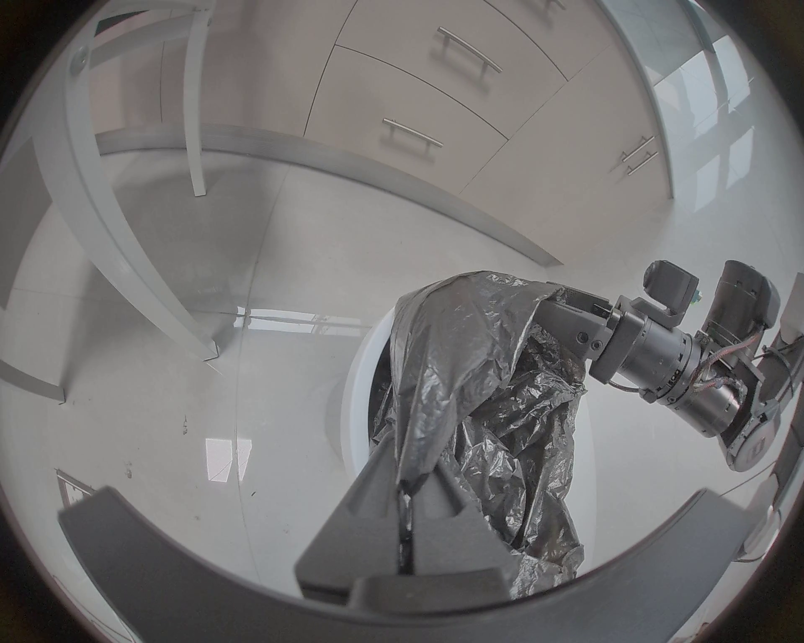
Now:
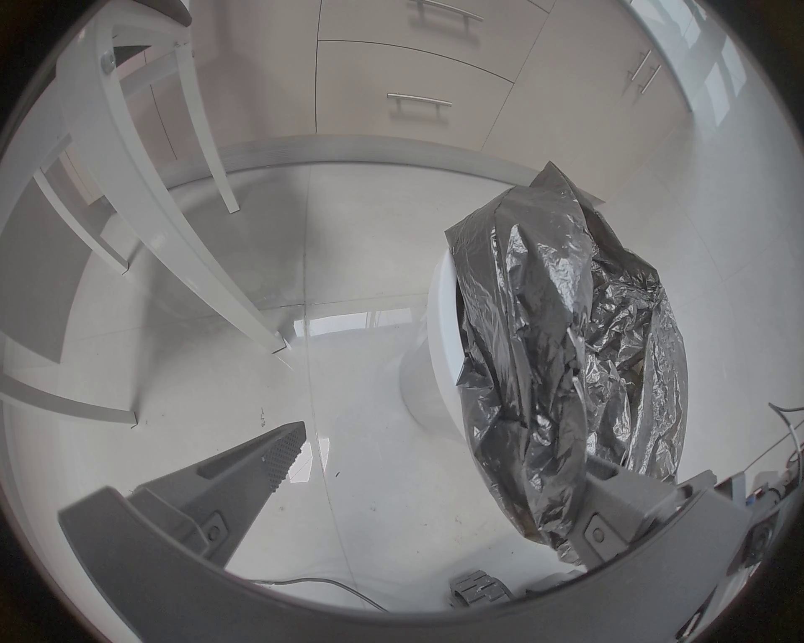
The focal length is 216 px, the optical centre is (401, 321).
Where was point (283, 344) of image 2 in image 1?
[214, 354]
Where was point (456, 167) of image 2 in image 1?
[431, 204]
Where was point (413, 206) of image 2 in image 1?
[378, 235]
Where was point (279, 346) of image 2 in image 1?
[210, 356]
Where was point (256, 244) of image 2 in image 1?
[212, 237]
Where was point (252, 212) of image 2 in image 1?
[217, 201]
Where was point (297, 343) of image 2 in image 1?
[230, 353]
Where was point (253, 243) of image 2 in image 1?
[209, 236]
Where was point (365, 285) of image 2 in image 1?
[310, 308]
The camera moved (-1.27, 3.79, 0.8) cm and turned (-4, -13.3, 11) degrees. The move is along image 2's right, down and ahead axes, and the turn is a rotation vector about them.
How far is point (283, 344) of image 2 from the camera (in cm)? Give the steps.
Match in image 1: (214, 354)
Lens distortion: too large to triangulate
Estimated depth ~ 31.2 cm
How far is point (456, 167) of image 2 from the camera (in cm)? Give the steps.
Match in image 1: (431, 204)
Lens distortion: too large to triangulate
Estimated depth ~ 61.7 cm
